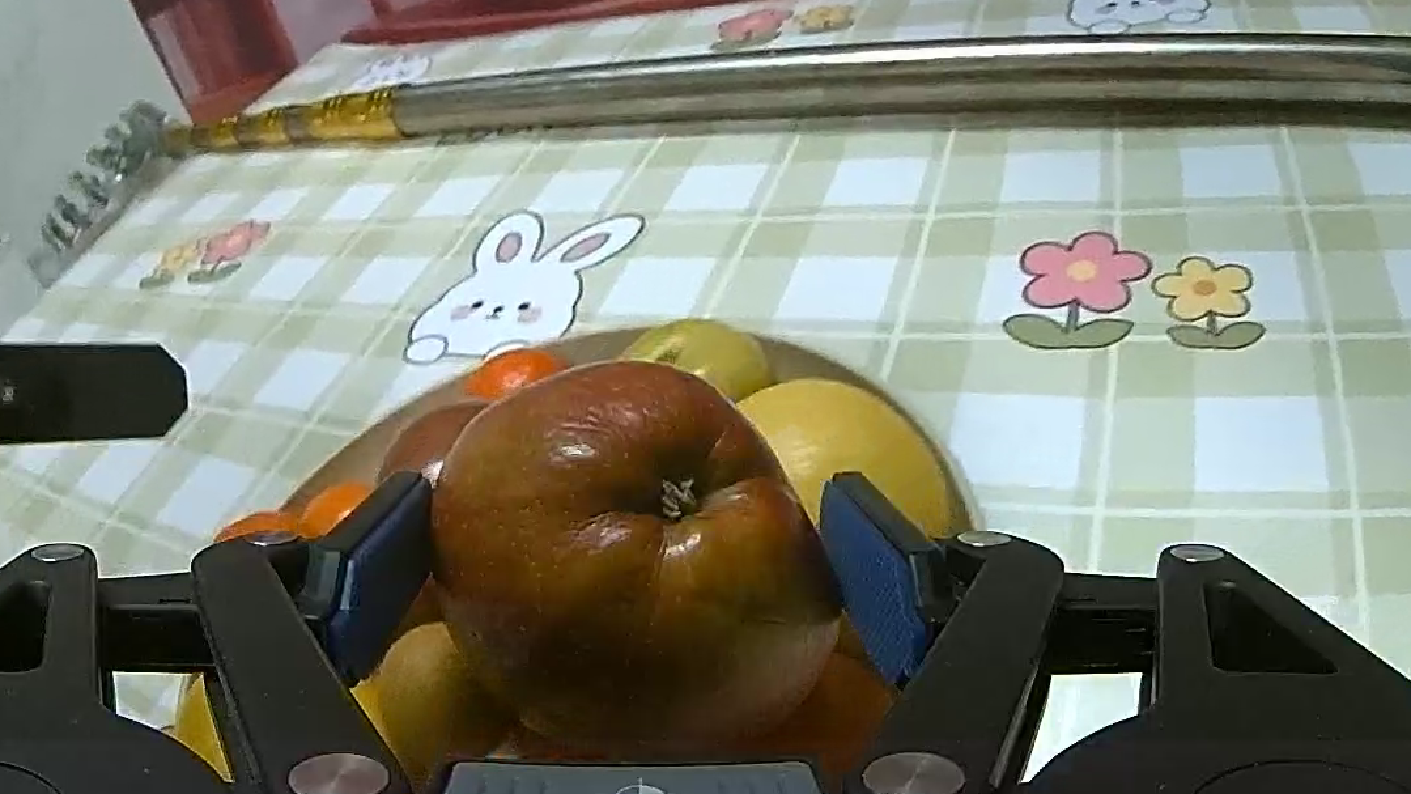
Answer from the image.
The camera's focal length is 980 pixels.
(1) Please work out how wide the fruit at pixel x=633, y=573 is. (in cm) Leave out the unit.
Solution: 4.8
